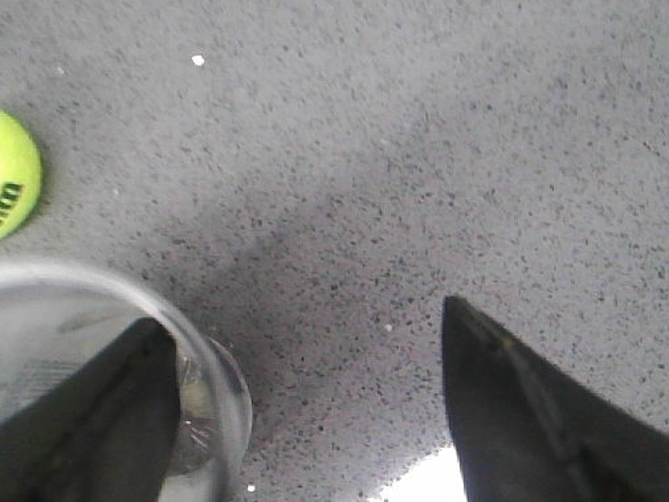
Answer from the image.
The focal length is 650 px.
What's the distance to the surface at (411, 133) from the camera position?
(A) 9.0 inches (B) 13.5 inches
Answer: B
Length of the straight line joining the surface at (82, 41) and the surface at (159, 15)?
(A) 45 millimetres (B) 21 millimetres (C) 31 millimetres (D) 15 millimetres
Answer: A
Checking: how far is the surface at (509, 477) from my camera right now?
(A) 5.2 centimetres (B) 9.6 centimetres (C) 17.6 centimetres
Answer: B
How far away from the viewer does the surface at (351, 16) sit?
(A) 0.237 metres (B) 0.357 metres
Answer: B
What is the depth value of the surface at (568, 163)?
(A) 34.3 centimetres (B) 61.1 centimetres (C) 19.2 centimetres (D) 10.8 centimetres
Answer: A
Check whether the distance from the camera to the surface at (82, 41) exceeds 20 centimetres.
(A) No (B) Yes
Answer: B
